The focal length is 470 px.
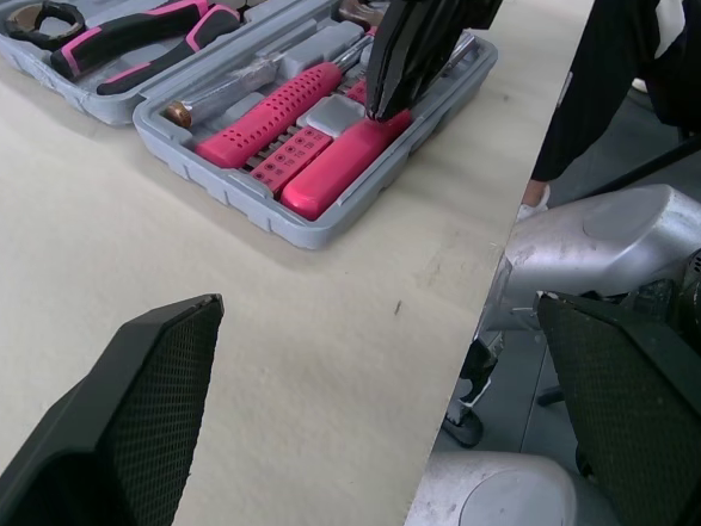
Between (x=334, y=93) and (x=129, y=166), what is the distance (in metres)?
0.12

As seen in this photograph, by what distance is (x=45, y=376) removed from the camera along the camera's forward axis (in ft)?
0.55

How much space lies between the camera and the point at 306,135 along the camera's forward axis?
0.23m

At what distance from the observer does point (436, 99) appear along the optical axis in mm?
263

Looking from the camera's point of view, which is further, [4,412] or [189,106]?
[189,106]

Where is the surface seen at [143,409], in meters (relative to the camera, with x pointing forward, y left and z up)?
(0.064, 0.029, -0.020)

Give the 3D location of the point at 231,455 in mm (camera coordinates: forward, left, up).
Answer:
(160, 42, -67)

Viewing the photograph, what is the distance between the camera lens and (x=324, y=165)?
21.7 cm

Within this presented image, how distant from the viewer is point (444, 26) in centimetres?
20.6

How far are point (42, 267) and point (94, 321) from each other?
3.7 centimetres

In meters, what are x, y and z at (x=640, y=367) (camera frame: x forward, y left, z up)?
(0.068, -0.043, -0.016)

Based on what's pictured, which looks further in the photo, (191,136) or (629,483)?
(191,136)

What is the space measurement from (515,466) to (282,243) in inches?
6.70

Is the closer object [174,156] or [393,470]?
[393,470]

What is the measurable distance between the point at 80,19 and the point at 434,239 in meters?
0.24

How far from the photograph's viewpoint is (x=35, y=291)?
0.19m

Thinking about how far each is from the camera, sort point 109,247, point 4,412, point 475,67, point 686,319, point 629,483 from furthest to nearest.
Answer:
point 475,67, point 686,319, point 109,247, point 4,412, point 629,483

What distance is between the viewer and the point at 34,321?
0.18 meters

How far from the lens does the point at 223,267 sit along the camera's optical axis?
0.666 ft

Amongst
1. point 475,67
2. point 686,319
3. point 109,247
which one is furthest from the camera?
point 475,67

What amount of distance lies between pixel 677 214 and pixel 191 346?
0.35m

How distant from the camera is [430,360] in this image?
0.19 meters

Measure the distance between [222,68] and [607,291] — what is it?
0.30 m
